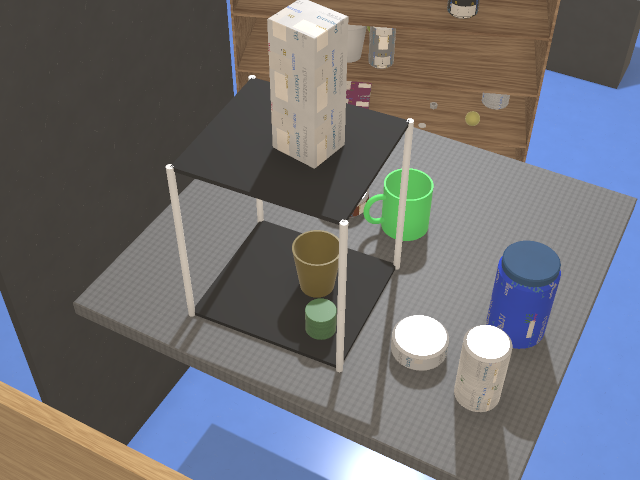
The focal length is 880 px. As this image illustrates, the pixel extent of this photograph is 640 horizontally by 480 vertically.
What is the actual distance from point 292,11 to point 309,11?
2.1 centimetres

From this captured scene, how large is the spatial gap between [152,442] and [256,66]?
0.980m

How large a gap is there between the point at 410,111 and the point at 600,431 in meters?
0.970

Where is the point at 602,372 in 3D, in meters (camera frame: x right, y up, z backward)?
(0.708, -0.332, -2.196)

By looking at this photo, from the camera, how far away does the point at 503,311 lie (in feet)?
4.219

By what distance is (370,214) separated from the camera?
1543 millimetres

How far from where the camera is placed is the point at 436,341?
1.296 metres

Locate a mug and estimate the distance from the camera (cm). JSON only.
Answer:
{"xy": [414, 207], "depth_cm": 144.3}

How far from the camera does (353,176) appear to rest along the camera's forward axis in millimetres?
1154

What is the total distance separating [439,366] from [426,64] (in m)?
1.182

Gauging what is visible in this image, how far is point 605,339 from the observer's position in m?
2.271

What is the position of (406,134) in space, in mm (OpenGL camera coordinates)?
(124, 151, -1254)

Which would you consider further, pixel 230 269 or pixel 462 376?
pixel 230 269

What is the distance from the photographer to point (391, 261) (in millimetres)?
1462

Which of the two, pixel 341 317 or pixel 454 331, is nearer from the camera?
pixel 341 317

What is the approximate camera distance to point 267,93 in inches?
50.66

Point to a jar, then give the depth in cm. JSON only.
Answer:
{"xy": [524, 292], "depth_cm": 123.8}

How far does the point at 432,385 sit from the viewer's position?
4.207ft

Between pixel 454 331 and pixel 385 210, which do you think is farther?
pixel 385 210
